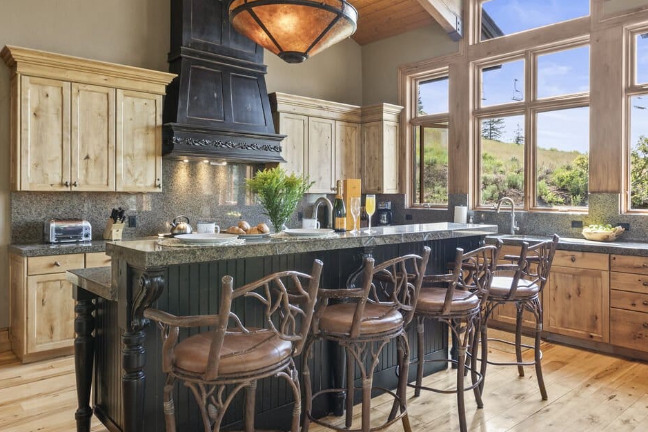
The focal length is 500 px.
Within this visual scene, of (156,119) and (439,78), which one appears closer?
(156,119)

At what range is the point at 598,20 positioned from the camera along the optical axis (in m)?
4.46

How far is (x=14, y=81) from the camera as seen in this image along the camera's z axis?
14.6 feet

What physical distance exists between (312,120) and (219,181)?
4.54 feet

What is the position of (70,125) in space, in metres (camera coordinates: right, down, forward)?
(-2.15, -0.79, 4.61)

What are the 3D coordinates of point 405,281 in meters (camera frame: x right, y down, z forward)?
(0.43, 0.33, 2.57)

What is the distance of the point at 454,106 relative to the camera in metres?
5.87

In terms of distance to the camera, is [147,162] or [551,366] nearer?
[551,366]

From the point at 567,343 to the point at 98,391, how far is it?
11.9ft

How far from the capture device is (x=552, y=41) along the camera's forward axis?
4896mm

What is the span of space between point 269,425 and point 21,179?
10.0ft

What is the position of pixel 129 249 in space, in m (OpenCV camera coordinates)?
(-0.79, 0.13, 2.22)

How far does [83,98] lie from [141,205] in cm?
115

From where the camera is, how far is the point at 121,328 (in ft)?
7.82

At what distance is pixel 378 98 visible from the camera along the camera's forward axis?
270 inches

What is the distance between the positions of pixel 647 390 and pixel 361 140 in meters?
4.50

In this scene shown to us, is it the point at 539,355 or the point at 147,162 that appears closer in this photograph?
the point at 539,355

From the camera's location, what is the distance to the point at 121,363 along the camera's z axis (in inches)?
102

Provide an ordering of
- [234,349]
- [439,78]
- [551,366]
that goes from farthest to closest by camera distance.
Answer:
1. [439,78]
2. [551,366]
3. [234,349]

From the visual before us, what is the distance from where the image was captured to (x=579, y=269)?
409 cm

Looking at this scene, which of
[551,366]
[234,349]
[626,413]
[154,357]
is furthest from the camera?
[551,366]

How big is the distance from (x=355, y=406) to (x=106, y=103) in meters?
3.45

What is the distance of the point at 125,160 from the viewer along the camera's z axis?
4916 mm
